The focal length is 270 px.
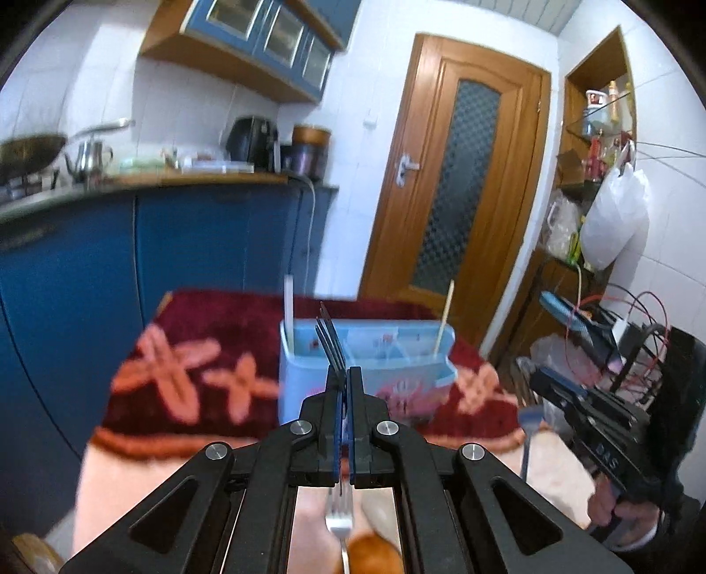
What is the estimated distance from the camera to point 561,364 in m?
0.444

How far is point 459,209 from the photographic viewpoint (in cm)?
134.5

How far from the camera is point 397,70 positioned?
3.790 feet

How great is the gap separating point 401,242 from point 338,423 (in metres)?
1.470

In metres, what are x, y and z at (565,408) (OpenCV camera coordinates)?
(0.161, 0.078, 0.141)

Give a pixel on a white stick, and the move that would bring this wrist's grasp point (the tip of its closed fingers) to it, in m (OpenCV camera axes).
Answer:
[289, 309], offset (-0.051, -0.028, 0.106)

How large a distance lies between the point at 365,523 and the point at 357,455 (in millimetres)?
178

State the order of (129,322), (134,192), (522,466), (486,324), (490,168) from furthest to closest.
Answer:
(486,324), (490,168), (129,322), (134,192), (522,466)

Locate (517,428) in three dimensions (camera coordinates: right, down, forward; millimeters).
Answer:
(243, 180, 302)

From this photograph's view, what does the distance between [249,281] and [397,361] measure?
0.947 meters

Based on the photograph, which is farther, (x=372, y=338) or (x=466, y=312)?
(x=466, y=312)

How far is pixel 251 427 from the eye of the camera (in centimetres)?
25.0

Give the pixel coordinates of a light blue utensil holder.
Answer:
(366, 353)

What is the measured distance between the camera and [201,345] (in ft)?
1.106

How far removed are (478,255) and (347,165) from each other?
92.4 cm

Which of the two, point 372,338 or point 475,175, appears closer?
point 372,338

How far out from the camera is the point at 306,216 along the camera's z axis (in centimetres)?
134.1

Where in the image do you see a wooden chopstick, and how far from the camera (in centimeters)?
(445, 318), 31.1 centimeters

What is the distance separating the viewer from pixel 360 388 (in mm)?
102

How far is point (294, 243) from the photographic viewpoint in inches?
51.81

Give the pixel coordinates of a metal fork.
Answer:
(328, 340)
